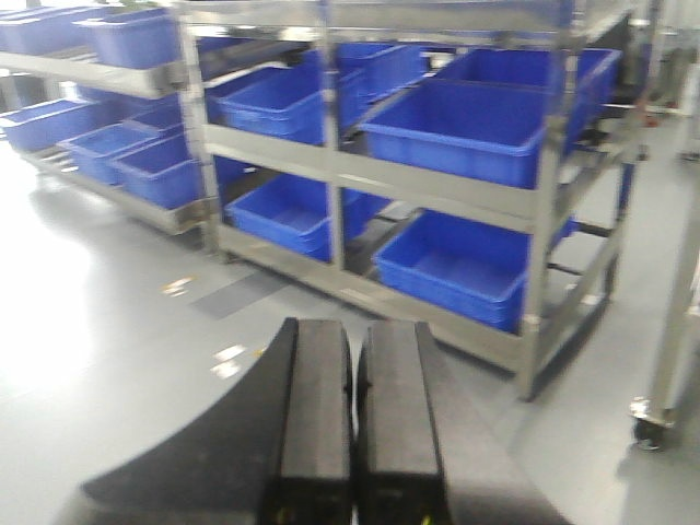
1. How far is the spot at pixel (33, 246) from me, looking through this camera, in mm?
Roughly 2435 millimeters.
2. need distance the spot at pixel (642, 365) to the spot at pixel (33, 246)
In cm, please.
Roughly 241.9 centimeters.
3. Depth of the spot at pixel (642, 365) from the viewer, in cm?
Roughly 154.4 centimeters.
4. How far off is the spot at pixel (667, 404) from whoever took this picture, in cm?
Roughly 126.8 centimeters.
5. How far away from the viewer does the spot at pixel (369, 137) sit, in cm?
Roughly 145.8 centimeters.
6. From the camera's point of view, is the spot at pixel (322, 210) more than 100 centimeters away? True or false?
True.
